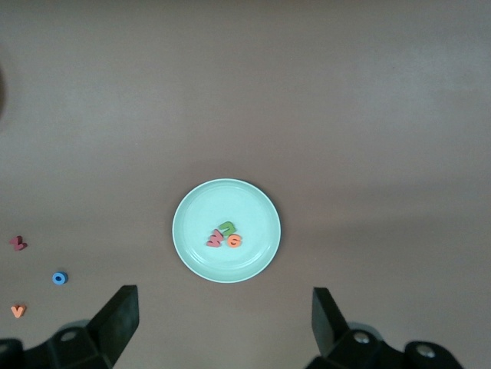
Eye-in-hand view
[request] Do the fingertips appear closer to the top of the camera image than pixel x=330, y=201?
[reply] No
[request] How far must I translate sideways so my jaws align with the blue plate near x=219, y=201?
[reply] Left by 0.038 meters
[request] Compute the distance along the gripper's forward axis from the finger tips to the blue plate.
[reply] Approx. 0.390 meters
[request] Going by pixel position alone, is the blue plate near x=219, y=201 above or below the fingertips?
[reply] Above
